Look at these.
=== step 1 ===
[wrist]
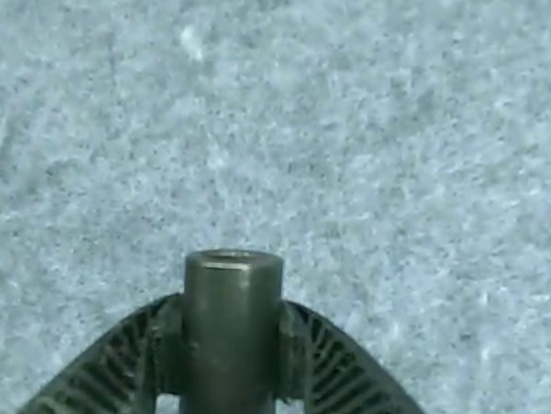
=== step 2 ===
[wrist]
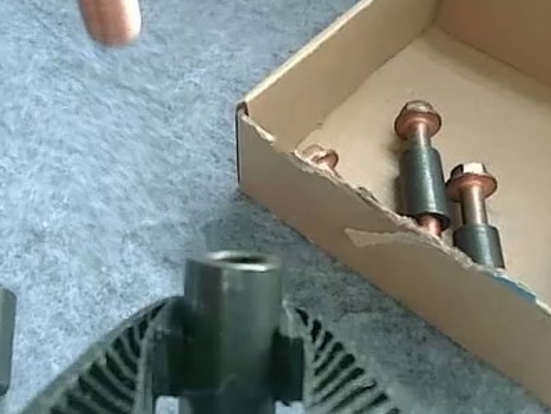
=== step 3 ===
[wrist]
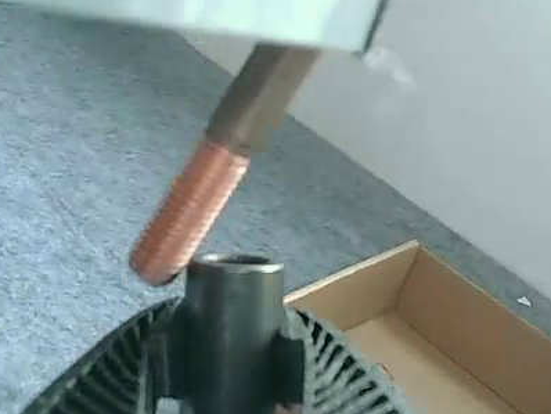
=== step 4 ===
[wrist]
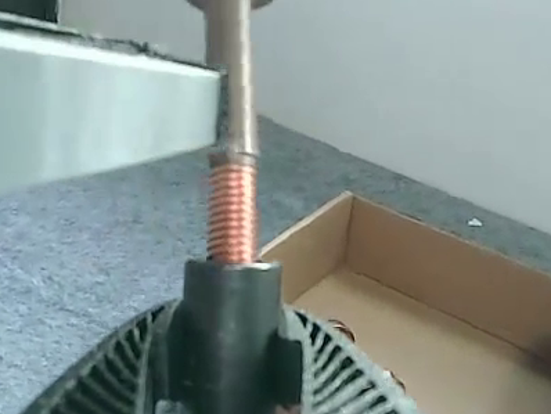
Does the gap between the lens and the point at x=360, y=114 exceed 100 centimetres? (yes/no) No.
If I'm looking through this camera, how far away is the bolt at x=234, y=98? 12.2 centimetres.
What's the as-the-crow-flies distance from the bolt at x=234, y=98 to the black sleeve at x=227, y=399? 5.7 centimetres.
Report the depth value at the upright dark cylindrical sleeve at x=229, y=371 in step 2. 11.4 centimetres.
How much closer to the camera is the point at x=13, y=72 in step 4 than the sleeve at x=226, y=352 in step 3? 3.4 centimetres.
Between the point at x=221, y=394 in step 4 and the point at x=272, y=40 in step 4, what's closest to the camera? The point at x=221, y=394 in step 4.
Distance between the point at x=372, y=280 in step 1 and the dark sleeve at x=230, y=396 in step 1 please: 5.5 centimetres.
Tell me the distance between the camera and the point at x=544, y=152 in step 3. 47.5 centimetres.
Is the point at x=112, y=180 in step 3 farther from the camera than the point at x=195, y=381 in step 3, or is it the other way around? The point at x=112, y=180 in step 3.
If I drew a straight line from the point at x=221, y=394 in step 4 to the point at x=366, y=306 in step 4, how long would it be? 25.9 centimetres.
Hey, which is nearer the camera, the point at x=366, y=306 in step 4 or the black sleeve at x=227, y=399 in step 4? The black sleeve at x=227, y=399 in step 4.
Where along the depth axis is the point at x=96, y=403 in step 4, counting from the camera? 9.4 centimetres.
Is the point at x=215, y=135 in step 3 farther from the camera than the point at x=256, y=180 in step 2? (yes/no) No.
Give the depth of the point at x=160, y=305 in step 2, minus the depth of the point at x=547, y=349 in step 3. -21.4 centimetres.
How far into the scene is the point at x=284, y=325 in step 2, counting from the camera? 11.9 centimetres.
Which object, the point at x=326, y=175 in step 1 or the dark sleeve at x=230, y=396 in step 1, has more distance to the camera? The point at x=326, y=175 in step 1.
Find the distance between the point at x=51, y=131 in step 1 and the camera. 16.3 centimetres.
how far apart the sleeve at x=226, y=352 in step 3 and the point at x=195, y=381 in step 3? 0.8 centimetres.
